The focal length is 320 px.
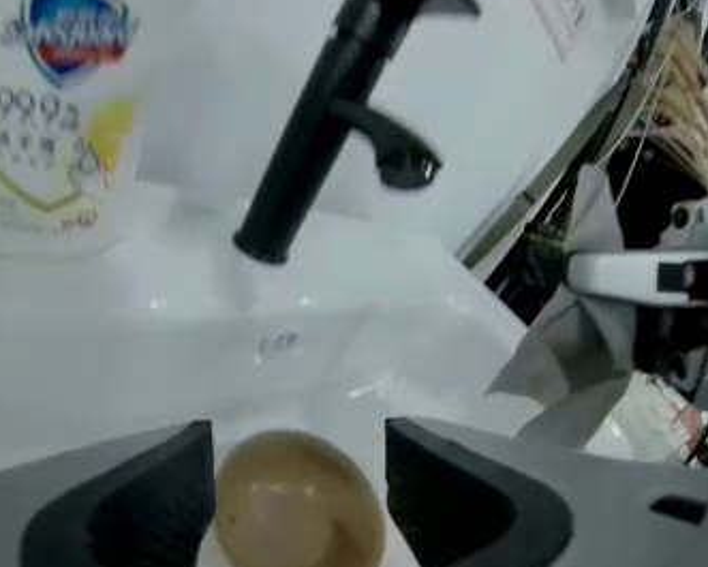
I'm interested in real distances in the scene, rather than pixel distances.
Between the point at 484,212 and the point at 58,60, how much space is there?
0.62 meters

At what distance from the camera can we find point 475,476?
58 mm

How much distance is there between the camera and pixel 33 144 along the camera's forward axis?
0.266 ft

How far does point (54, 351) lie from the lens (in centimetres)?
11.1

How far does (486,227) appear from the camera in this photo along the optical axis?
624mm

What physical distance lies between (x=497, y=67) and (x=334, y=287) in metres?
0.37

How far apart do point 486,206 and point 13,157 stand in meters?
0.63

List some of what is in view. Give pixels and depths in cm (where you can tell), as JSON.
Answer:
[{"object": "black tap", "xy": [336, 123], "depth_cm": 17.4}, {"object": "white pump bottle", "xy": [58, 80], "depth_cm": 7.4}, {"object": "brown bowl", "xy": [298, 516]}]

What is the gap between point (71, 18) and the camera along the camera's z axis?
0.06 m

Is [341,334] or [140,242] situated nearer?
[140,242]

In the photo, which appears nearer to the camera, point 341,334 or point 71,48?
point 71,48

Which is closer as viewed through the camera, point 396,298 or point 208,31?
point 208,31

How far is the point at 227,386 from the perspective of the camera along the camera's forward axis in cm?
21.2

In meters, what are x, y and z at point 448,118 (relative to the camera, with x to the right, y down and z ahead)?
(0.125, -0.208, 0.384)

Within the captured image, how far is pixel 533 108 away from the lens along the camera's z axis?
471 mm

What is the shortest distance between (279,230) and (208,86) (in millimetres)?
131

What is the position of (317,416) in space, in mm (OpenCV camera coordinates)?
(-34, 132, 308)

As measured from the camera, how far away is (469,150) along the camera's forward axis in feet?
1.47
